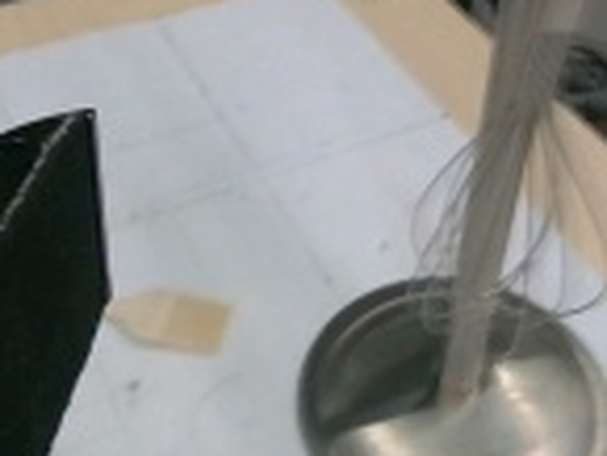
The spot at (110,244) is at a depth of 51.1 centimeters.
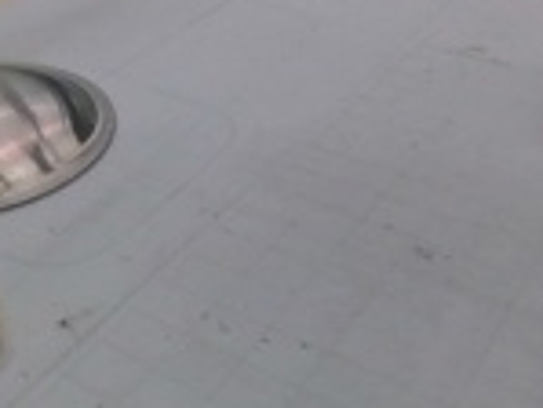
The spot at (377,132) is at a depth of 40.5 centimeters.
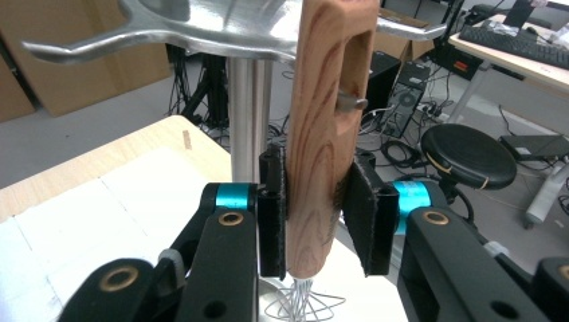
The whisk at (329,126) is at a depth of 8.0 centimeters.
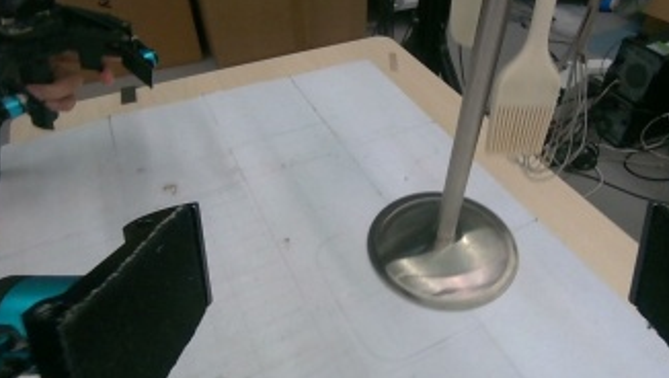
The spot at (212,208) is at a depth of 48.3 centimeters.
